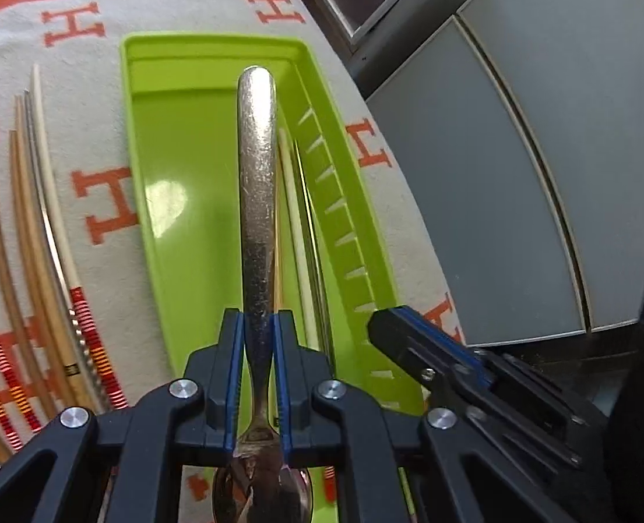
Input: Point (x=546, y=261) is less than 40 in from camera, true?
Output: Yes.
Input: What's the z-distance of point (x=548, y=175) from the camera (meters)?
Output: Around 0.448 m.
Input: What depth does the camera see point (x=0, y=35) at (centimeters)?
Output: Around 13.4 cm.
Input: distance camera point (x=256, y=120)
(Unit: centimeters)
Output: Around 10.9 cm.
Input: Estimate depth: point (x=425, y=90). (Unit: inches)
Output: Around 22.8 in.
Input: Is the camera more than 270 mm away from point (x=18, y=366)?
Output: No.
